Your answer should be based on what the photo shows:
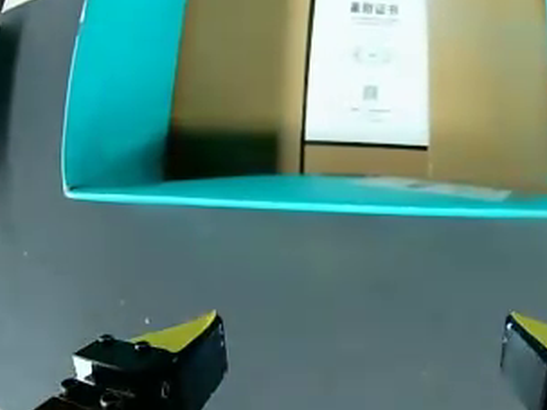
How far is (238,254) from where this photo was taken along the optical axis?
0.371m

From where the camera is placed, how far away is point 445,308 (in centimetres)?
32.8

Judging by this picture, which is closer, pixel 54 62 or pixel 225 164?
pixel 225 164

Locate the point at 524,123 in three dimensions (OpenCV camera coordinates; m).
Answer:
(0.231, -0.077, 0.293)

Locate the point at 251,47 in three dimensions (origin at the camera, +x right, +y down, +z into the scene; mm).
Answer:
(-28, -153, 354)

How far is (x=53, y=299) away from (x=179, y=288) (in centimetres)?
20.9

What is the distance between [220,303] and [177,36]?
0.273 meters

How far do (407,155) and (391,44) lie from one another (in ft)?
0.358

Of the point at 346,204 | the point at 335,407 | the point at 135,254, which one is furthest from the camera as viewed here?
the point at 135,254

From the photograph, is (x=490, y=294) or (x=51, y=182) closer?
(x=490, y=294)

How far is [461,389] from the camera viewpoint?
1.079 ft

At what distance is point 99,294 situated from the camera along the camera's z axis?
0.415 m

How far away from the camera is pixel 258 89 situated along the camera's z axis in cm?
35.4

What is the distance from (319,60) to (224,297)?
0.249 m

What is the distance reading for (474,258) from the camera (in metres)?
0.319

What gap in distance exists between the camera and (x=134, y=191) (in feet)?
0.767

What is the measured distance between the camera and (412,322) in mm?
336

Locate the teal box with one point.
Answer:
(366, 189)
